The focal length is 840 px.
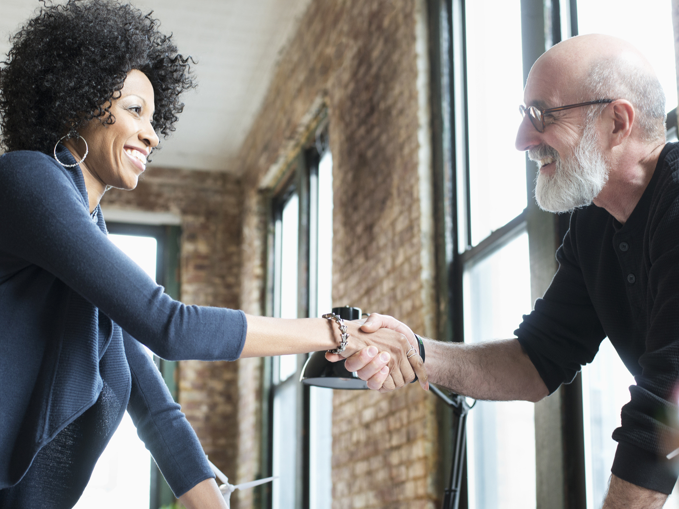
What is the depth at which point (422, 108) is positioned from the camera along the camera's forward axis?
13.1 feet

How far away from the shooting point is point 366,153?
15.3ft

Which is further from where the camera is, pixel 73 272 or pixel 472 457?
pixel 472 457

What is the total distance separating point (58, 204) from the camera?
157 centimetres

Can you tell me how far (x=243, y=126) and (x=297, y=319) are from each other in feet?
20.1

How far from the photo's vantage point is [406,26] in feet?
13.8

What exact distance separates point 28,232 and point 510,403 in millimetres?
2058

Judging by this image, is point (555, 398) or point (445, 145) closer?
point (555, 398)

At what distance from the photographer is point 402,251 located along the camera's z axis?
4.04 m

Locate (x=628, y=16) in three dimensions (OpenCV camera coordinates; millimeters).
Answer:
(897, -737, 2589)

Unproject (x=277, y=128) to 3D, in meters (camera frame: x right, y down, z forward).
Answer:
(-0.51, -1.03, 6.86)

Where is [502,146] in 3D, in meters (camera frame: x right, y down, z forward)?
(0.67, -0.44, 3.44)

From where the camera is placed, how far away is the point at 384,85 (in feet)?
14.7

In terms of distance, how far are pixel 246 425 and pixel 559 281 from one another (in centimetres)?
566

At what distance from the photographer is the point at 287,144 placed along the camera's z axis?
21.7 ft

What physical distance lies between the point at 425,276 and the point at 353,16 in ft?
6.60

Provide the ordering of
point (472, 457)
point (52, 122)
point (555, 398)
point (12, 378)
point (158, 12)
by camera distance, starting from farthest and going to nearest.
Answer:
point (158, 12)
point (472, 457)
point (555, 398)
point (52, 122)
point (12, 378)

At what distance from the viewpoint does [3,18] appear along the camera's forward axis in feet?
20.2

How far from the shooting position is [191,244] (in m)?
8.23

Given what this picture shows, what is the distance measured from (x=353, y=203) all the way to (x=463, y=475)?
190 cm

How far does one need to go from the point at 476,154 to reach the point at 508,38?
53 cm

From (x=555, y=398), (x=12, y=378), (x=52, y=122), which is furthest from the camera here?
(x=555, y=398)

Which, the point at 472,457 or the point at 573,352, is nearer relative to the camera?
the point at 573,352
